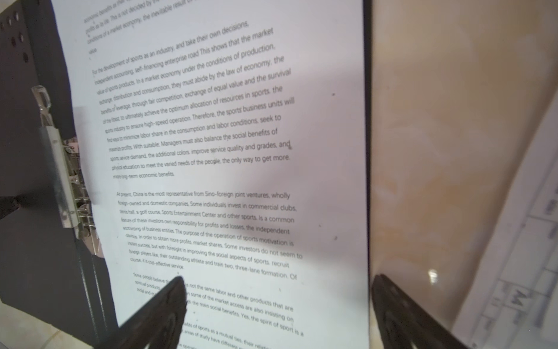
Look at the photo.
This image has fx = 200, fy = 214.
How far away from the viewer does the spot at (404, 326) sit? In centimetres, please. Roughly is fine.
7
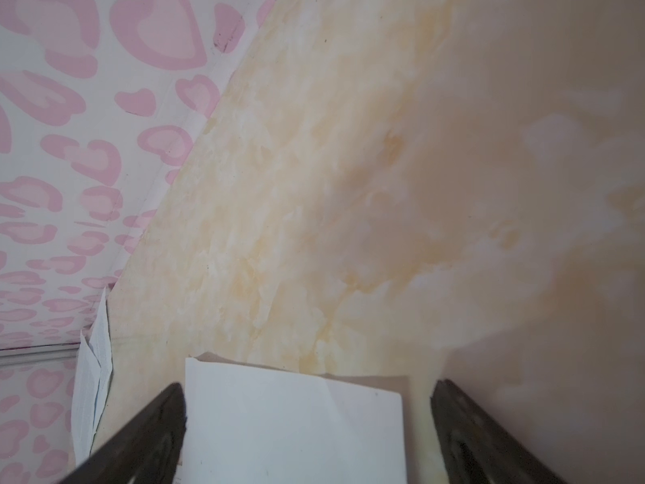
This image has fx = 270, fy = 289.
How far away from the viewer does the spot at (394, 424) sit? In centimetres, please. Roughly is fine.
11
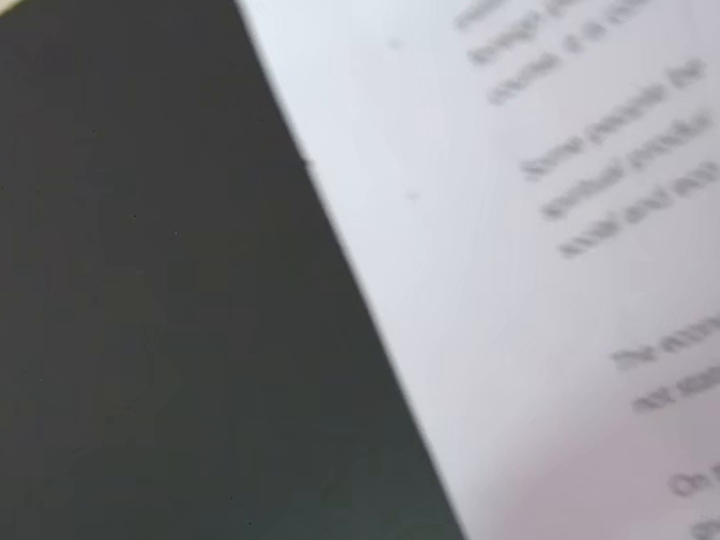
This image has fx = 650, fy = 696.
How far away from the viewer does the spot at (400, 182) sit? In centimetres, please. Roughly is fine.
12
